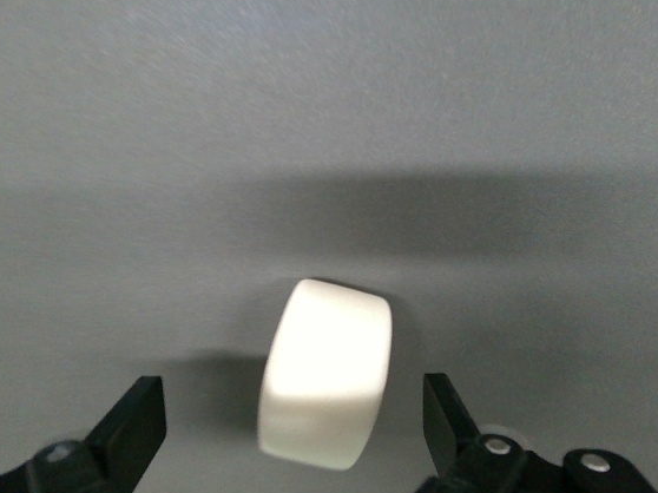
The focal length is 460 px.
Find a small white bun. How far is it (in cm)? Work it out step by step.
Pixel: (327, 369)
Endpoints: (303, 462), (347, 286)
Apparent size = √((347 − 303)² + (462 − 286)²) = 181 px
Physical size ≈ 5.9 cm
Depth = focal length × physical size / apparent size = 460 × 5.9 / 181 = 15.0 cm
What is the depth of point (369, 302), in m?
0.156
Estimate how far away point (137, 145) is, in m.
0.157
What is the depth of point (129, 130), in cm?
15.6
